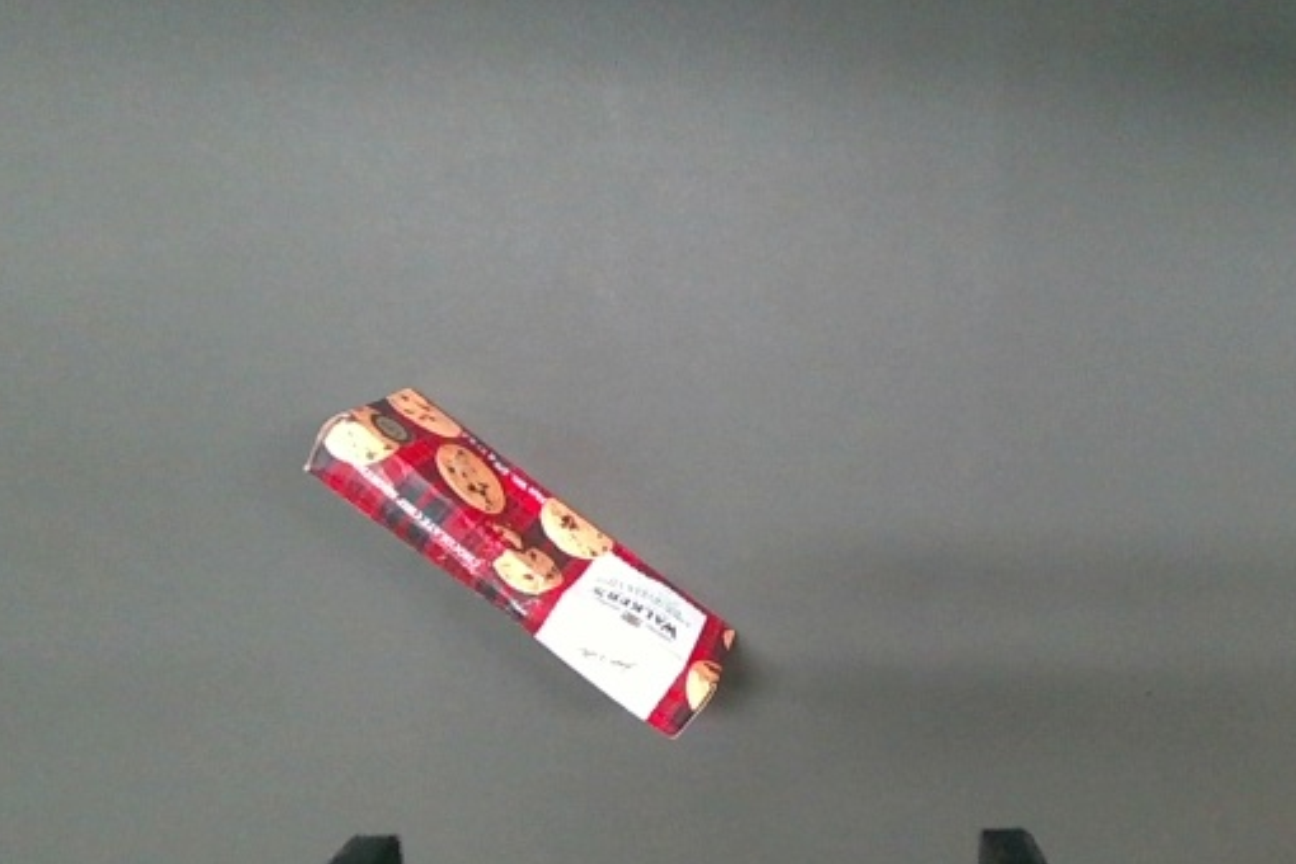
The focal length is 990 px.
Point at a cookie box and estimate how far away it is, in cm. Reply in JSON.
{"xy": [397, 456], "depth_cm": 48.6}
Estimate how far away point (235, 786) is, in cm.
58.6
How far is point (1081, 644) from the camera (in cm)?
57.7
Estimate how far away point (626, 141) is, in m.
0.517
